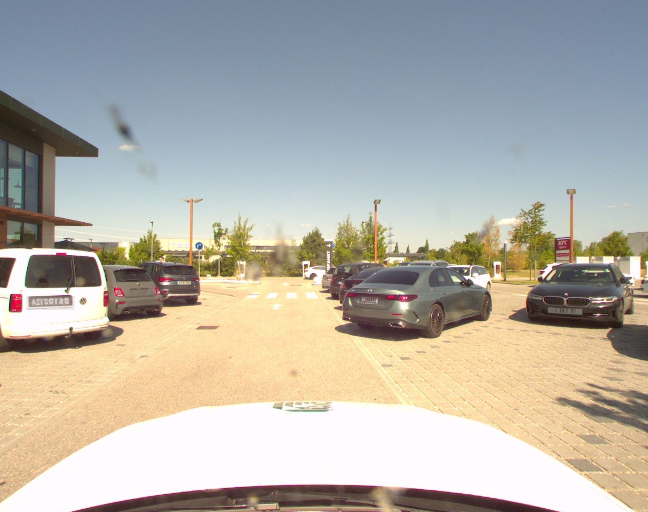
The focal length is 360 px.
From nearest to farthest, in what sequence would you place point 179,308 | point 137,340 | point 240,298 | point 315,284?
point 137,340 → point 179,308 → point 240,298 → point 315,284

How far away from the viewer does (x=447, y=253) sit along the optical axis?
6535cm

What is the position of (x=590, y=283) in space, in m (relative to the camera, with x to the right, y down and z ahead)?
(6.55, 0.68, 9.52)

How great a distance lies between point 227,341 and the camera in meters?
7.19

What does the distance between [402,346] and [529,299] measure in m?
4.72

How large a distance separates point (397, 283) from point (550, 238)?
2622cm

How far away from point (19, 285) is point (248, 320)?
526cm

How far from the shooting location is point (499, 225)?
2400 inches

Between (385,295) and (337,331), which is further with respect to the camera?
(337,331)

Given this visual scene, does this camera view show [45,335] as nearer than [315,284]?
Yes

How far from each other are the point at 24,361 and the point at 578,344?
9567 millimetres

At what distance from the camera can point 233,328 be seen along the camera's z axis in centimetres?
865

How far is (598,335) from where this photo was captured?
25.8 ft

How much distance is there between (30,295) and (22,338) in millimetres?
711

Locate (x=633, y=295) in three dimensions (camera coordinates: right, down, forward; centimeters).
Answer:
(906, 115, 1140)

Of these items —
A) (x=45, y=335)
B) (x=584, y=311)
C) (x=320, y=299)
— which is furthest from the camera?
(x=320, y=299)

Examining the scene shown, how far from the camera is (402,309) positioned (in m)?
7.09

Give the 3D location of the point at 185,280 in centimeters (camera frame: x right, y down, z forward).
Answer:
(-508, 89, 1282)

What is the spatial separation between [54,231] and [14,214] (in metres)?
4.31

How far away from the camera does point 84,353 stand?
5967 millimetres

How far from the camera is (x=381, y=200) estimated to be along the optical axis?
87.3 ft

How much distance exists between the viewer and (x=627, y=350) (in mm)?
6618

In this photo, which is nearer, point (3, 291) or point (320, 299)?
point (3, 291)
